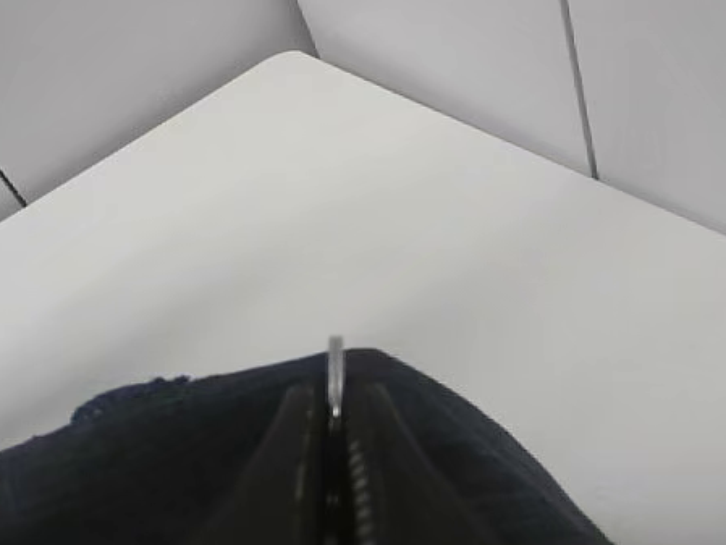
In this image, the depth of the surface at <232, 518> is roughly 3.2 inches.
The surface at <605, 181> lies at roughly 18.9 inches from the camera.
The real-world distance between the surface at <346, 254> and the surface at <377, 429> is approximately 16.2 inches.
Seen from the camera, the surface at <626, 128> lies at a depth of 17.2 inches.
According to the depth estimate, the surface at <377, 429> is 3.9 inches from the camera.
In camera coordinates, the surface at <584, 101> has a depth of 17.8 inches.
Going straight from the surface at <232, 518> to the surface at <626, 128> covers 15.8 inches.
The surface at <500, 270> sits 17.7 inches from the camera.
